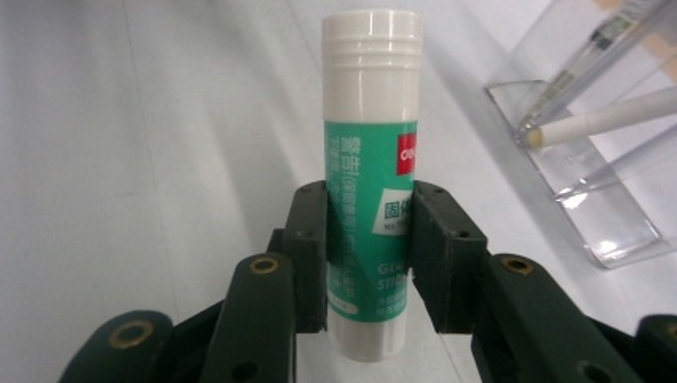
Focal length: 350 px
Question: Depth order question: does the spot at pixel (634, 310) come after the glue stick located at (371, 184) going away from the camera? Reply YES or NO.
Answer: YES

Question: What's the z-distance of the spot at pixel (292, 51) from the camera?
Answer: 19.7cm

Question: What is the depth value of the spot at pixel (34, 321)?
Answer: 11.2cm

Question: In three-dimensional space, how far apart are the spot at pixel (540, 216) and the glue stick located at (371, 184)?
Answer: 13.7cm

